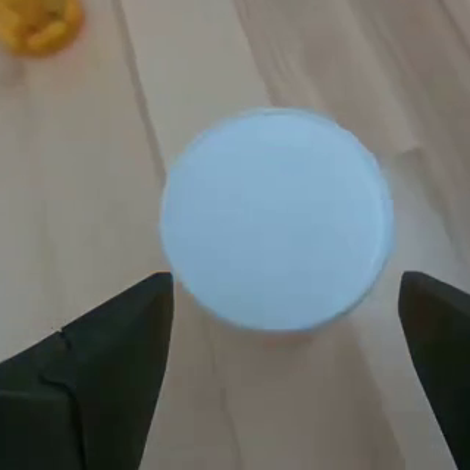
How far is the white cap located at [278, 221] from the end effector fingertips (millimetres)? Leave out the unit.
27
